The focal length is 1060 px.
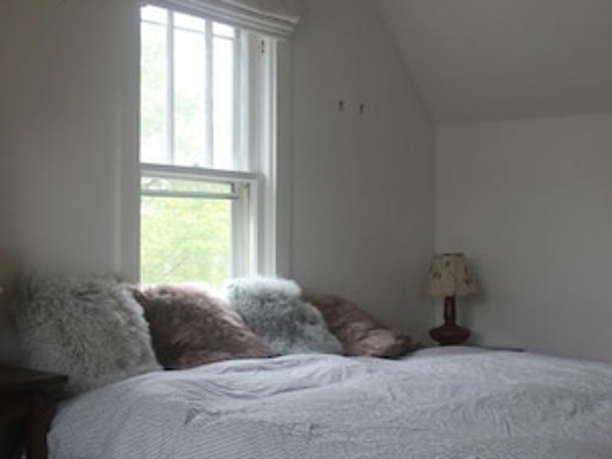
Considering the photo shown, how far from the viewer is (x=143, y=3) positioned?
4.14 metres

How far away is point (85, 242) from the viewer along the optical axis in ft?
12.7

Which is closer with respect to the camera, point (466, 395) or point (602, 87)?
point (466, 395)

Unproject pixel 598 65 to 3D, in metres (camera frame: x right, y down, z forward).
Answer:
(1.43, -0.80, 5.25)

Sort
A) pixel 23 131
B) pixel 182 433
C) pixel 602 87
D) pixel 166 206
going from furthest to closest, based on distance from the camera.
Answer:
pixel 602 87 → pixel 166 206 → pixel 23 131 → pixel 182 433

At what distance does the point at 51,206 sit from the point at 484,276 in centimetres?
285

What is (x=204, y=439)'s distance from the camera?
9.38 feet

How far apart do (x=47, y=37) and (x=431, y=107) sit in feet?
8.78

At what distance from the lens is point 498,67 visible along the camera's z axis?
18.0 feet

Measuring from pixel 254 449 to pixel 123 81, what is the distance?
180 centimetres

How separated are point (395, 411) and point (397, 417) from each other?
0.10 m

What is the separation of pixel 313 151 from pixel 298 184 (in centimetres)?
19

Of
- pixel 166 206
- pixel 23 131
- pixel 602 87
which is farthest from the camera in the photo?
pixel 602 87

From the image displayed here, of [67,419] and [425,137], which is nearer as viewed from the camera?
[67,419]

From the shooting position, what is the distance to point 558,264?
5603 millimetres

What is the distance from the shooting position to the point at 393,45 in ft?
18.5

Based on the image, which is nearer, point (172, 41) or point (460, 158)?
point (172, 41)

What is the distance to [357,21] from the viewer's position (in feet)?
17.6

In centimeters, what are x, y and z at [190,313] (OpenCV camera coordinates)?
(-42, 31, 385)

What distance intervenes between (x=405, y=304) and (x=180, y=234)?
5.59ft

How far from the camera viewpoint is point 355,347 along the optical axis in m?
4.48

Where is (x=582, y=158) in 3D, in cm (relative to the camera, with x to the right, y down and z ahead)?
(143, -37, 555)

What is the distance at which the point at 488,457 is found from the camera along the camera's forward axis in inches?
95.9
